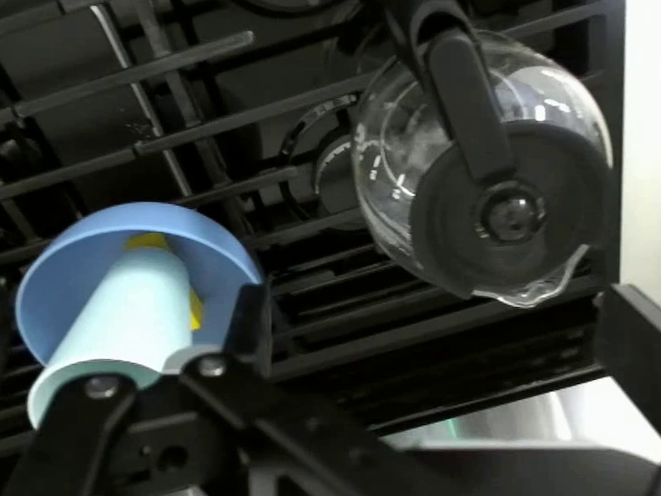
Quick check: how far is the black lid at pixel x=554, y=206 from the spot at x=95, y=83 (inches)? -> about 11.4 inches
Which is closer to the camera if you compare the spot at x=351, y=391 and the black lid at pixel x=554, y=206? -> the black lid at pixel x=554, y=206
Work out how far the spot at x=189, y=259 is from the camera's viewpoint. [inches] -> about 18.6 inches
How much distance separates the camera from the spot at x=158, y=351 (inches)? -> about 13.3 inches
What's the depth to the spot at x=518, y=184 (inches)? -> about 12.5 inches
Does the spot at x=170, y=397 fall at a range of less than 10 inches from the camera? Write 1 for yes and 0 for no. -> 1
